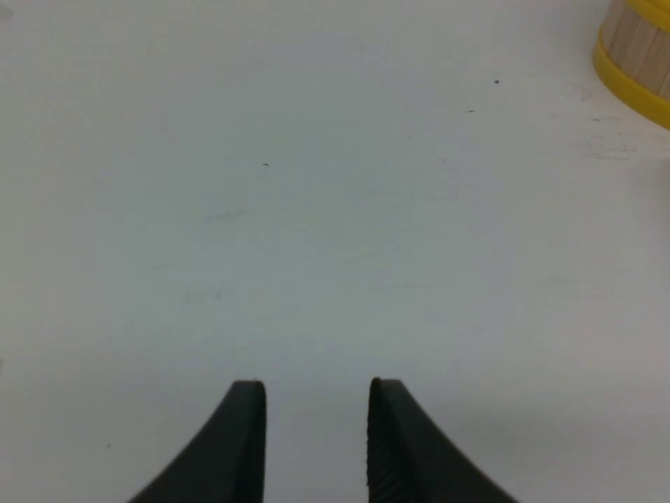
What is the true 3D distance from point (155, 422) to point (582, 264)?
They're about 21.5 centimetres apart.
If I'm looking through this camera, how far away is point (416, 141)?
39.2 centimetres from the camera.
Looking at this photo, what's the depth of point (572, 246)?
About 33.0 centimetres.
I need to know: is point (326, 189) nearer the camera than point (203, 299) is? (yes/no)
No.
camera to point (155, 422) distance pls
Looks like 23.9 centimetres.
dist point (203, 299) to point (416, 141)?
Best guess: 17.7 centimetres.
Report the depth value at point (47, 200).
33.0 centimetres from the camera.
